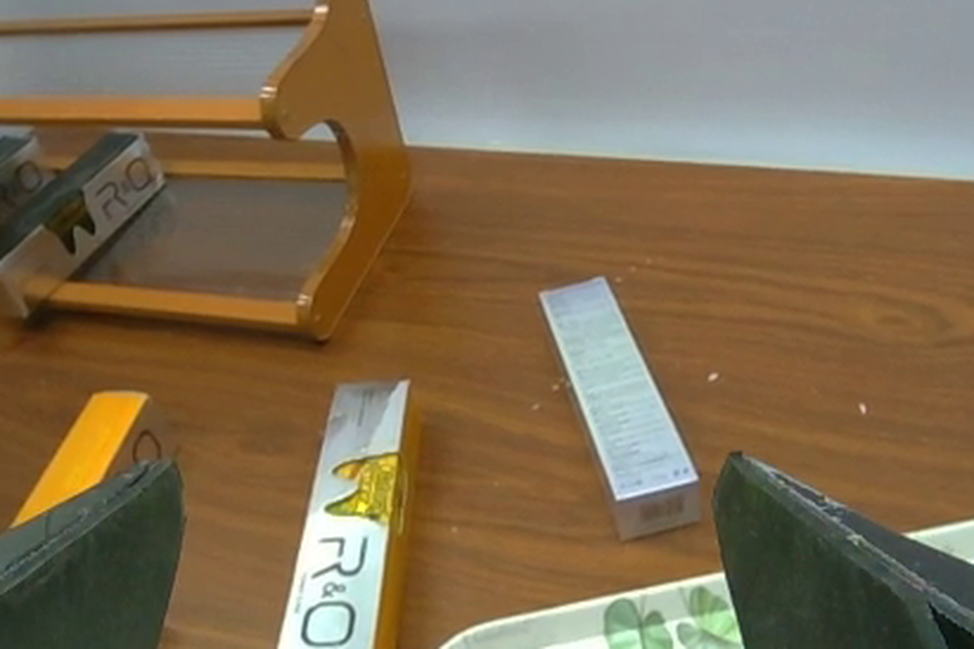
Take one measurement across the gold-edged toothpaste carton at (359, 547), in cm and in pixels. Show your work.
Actual span: about 5.4 cm
Endpoints: (302, 540), (406, 553)
Span in pixels = sqrt((406 - 302)^2 + (553 - 540)^2) = 105 px
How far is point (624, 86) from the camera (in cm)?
73.5
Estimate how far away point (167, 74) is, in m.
0.653
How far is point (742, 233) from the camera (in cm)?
65.1
